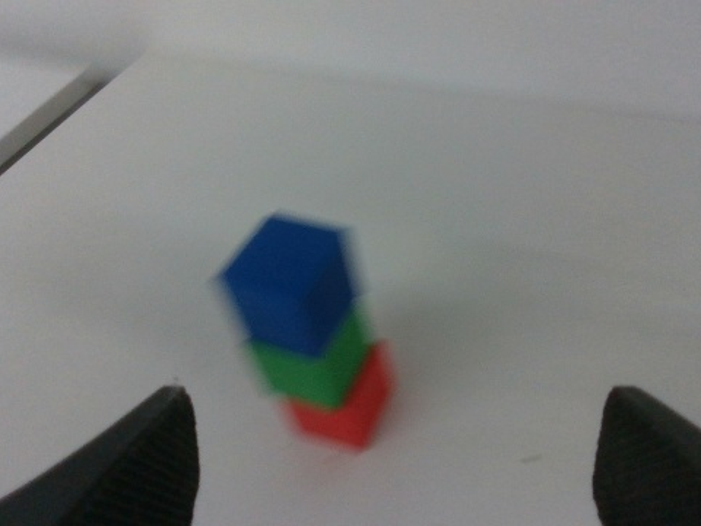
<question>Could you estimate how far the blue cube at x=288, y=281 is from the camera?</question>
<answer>32.7 cm</answer>
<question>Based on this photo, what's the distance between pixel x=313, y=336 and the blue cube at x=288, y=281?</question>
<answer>3.3 cm</answer>
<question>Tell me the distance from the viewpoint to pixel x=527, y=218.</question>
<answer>52.8 cm</answer>
